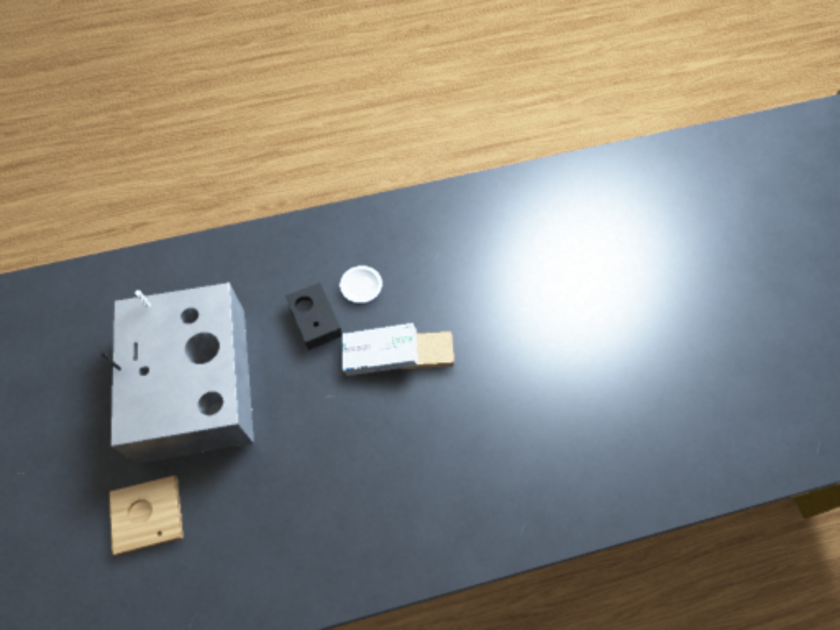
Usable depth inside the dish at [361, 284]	0.007 m
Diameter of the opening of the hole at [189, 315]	0.023 m
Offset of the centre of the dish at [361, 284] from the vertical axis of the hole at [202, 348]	0.217 m
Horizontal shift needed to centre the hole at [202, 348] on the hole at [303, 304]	0.136 m
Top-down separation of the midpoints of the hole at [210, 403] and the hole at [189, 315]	0.119 m
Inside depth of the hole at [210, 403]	0.037 m
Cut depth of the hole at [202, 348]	0.069 m
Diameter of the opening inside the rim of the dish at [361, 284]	0.048 m
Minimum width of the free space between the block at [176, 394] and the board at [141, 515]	0.025 m
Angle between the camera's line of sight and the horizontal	63°
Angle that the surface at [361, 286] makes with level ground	1°
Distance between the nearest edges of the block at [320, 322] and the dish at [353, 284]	0.023 m
